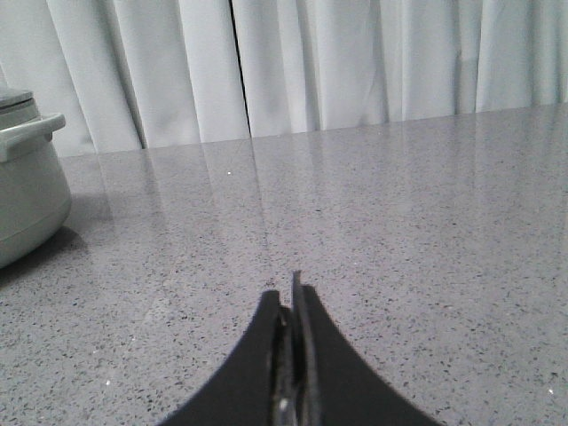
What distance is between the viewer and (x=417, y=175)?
0.499 metres

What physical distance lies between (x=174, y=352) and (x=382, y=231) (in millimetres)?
202

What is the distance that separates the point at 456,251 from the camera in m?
0.334

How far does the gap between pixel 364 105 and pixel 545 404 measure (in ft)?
2.011

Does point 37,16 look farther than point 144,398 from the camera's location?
Yes

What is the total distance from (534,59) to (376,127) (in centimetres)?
27.2

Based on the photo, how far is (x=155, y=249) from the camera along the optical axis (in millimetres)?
401

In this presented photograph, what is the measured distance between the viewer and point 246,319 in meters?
0.287

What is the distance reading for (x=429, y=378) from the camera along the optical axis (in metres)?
0.222

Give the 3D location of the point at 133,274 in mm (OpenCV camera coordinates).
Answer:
(-122, 60, 363)

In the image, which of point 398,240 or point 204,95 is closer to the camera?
point 398,240

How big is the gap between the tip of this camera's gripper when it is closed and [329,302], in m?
0.181

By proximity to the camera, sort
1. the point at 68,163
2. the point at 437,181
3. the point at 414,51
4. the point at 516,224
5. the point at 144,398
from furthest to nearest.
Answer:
1. the point at 68,163
2. the point at 414,51
3. the point at 437,181
4. the point at 516,224
5. the point at 144,398

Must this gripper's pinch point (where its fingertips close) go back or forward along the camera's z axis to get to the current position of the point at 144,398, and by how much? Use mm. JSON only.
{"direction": "forward", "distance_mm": 117}

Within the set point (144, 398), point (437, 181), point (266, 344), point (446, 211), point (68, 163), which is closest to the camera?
point (266, 344)

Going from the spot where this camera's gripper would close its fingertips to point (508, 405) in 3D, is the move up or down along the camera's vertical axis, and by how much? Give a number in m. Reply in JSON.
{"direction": "down", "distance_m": 0.061}

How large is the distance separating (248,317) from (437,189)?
26.1 cm

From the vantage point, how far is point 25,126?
35.7 centimetres

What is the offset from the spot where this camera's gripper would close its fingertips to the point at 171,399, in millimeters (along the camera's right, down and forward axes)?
(-60, 71, 114)

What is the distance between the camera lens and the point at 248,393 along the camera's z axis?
0.069 metres

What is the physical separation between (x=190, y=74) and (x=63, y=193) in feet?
1.238

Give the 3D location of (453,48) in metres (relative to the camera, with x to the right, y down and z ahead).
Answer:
(0.279, -0.249, 0.711)

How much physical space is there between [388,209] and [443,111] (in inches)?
16.10

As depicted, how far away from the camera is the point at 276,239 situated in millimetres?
390

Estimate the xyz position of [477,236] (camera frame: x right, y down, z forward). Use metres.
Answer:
(0.156, 0.027, 0.350)

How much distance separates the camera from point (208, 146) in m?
0.764
